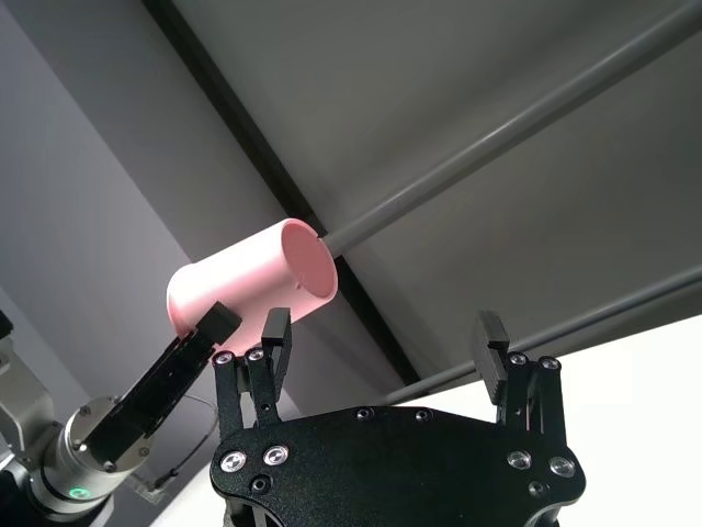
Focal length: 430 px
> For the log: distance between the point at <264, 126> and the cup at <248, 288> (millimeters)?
I get 870 mm.
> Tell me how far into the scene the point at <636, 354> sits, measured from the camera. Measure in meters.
Somewhere near 0.416 m.
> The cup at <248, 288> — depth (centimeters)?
Somewhere near 23.7 cm.
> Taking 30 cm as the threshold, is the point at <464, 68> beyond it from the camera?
yes
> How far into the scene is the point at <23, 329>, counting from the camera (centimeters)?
The point at <23, 329> sits about 96.2 cm away.
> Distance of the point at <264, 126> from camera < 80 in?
yes
